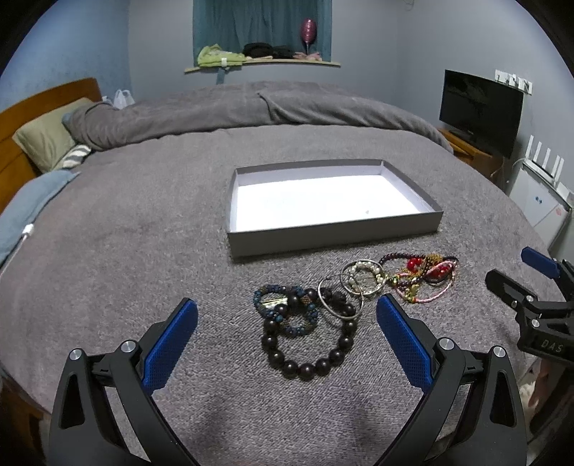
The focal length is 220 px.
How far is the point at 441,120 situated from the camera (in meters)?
1.21

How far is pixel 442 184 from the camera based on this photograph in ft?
1.30

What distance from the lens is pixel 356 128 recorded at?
2.376ft

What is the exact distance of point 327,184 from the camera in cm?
38.4

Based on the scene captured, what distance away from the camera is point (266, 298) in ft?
0.68

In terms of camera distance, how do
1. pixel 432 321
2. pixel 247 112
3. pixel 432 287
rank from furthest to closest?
1. pixel 247 112
2. pixel 432 287
3. pixel 432 321

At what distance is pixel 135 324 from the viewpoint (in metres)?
0.17

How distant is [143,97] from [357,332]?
9.010 feet

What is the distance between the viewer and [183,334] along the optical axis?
8.7 centimetres

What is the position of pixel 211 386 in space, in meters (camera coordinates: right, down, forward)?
(-0.065, 0.129, 0.150)

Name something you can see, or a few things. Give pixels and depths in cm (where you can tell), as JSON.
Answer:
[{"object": "blue braided bracelet", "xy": [283, 308]}, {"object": "empty grey box", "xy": [333, 235], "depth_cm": 24.3}, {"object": "TV", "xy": [481, 108]}, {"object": "folded grey duvet", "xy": [251, 108], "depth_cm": 73.3}, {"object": "pearl bracelet", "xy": [366, 275]}, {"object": "white appliance", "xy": [542, 207]}]

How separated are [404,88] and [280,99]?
78.31 inches

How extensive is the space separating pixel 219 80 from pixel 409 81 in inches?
78.38

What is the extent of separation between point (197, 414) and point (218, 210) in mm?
281

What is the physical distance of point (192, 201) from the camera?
358 mm

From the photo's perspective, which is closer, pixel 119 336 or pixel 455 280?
pixel 119 336

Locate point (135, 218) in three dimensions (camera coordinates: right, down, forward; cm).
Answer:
(-27.1, -3.3, 32.8)

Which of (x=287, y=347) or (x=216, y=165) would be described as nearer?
(x=287, y=347)
